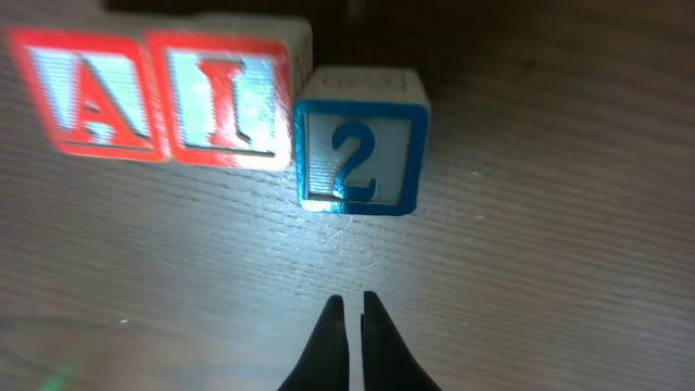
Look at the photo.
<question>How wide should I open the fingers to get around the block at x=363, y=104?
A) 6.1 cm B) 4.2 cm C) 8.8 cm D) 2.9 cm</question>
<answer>D</answer>
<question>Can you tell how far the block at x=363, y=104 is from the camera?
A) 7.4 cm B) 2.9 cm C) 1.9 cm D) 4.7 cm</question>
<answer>A</answer>
